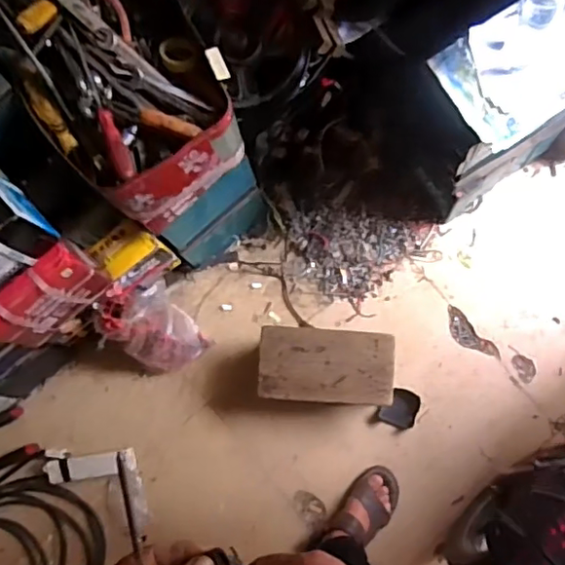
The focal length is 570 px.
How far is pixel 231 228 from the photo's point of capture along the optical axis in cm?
147.2

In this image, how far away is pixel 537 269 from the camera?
4.527 ft

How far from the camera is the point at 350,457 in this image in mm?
1314

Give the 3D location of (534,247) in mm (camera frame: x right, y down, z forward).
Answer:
(633, -88, 1392)

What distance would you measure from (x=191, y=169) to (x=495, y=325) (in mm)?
814

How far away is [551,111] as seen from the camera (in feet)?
3.270

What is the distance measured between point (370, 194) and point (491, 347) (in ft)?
1.553

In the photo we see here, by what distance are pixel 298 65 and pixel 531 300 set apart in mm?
753

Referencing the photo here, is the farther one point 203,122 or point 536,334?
point 536,334

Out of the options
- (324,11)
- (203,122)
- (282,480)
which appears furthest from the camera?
(282,480)

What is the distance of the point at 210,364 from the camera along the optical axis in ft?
4.587

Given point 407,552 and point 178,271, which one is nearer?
point 407,552

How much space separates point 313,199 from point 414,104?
0.316m

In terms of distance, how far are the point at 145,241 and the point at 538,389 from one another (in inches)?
37.16

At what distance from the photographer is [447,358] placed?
4.391 feet

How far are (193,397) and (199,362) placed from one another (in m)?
0.085

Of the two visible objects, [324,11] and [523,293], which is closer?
[324,11]

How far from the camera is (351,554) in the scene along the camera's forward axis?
3.697 feet

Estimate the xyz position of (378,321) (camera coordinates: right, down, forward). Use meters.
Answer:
(0.236, 0.097, 1.374)

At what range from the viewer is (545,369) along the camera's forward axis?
1.308 meters

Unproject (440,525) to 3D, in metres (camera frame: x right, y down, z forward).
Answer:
(0.367, 0.564, 1.242)

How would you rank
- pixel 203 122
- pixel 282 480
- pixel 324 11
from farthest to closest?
pixel 282 480
pixel 324 11
pixel 203 122

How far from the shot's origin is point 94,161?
36.35 inches
